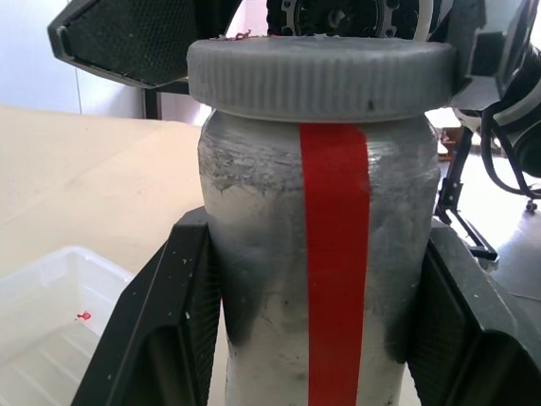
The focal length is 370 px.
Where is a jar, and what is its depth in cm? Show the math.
Position in the image: (320, 276)
Edge pixels: (209, 227), (429, 227)
Apparent size = 429 - 209 = 220 px
True size ≈ 4.1 cm
Distance = focal length × true size / apparent size = 370 × 4.1 / 220 = 6.9 cm
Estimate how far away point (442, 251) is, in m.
0.071
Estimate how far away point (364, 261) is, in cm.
6.3
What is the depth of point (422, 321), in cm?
7.3
